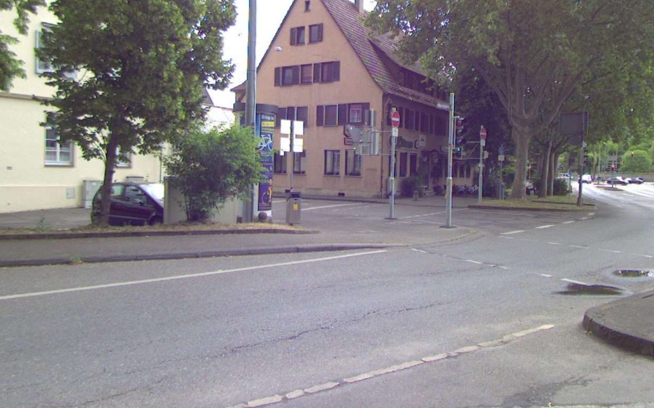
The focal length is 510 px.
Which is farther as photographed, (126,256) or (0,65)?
(0,65)

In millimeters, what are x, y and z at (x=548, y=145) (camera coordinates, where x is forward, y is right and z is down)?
(45092, 19445, -4964)

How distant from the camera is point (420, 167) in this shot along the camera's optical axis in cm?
3705

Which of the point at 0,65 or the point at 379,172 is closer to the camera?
the point at 0,65

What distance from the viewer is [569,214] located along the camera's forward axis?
2204 centimetres

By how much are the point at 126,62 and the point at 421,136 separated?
29268mm

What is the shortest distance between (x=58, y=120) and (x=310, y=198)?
17992 mm

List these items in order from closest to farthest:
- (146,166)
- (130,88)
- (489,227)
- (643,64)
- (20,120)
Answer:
(130,88), (489,227), (20,120), (146,166), (643,64)

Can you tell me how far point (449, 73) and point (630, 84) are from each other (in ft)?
36.9

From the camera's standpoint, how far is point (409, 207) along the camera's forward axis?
23.5 m

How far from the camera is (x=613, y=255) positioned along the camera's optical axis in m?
10.3

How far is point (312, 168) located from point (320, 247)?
25050 millimetres

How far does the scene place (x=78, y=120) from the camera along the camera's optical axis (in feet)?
36.1

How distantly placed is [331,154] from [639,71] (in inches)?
810

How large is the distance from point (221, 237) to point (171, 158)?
3.54 m

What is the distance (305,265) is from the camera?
850cm

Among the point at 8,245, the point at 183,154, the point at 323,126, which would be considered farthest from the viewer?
the point at 323,126

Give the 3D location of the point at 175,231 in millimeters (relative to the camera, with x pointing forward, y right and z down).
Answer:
(10835, -3174, 553)

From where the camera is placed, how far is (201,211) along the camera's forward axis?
11951mm

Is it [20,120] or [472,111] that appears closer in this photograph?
[20,120]

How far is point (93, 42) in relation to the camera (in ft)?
33.7

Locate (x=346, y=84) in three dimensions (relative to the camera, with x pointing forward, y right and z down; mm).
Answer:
(33285, 1289, -7485)

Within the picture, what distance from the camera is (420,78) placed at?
115 ft
